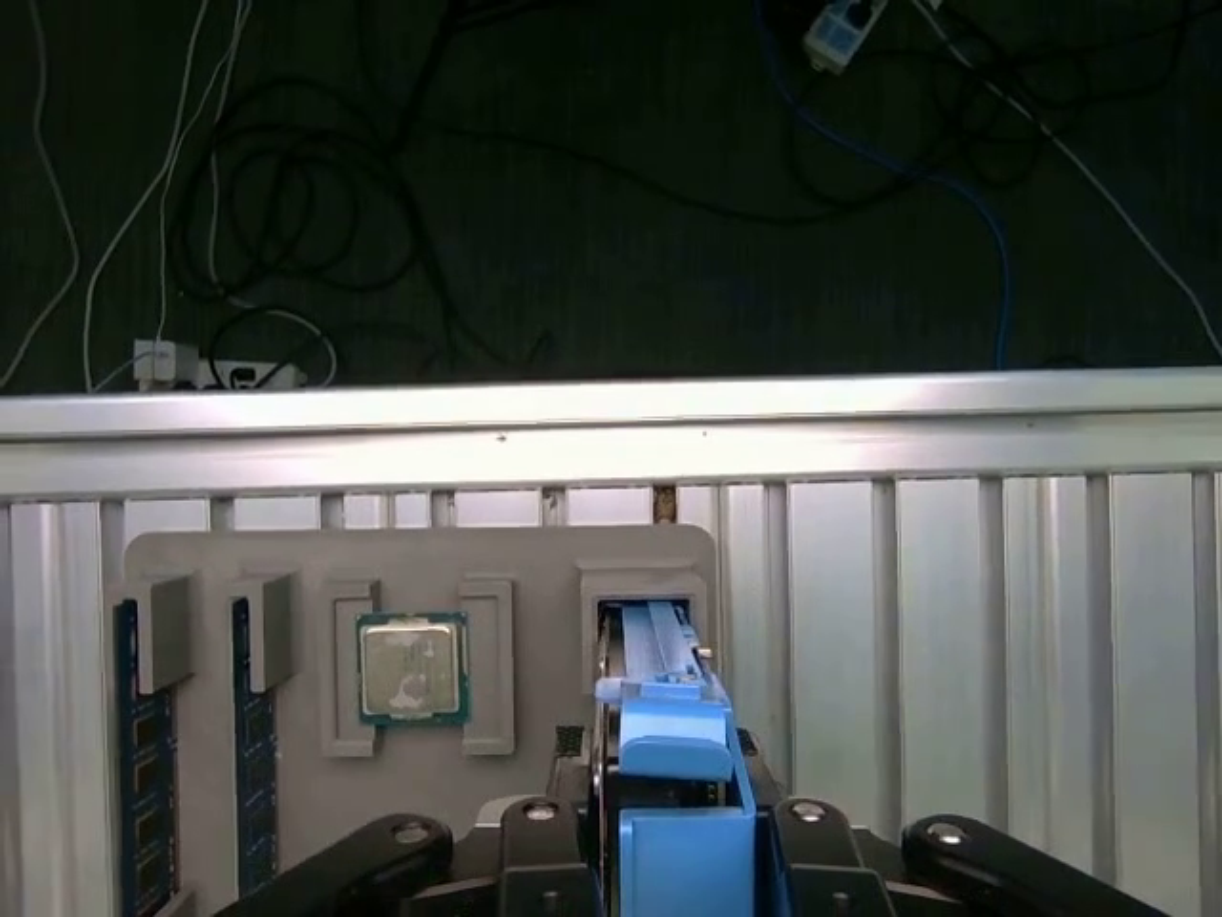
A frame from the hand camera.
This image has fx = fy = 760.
Input: When painting this scene from back to front, would the processor chip at column 411, row 671 be painted before the disk?
A: yes
B: no
Output: A
Input: If the processor chip at column 411, row 671 and the disk swapped places, would the processor chip at column 411, row 671 end up closer to the camera than it is now?
A: no
B: yes
Output: B
Input: If the photo were rotated 180 degrees, would the disk be to the right or left of the processor chip at column 411, row 671?
A: right
B: left
Output: B
Input: Seen by the camera, which item is not farther right, the disk or the processor chip at column 411, row 671?
A: the disk
B: the processor chip
Output: B
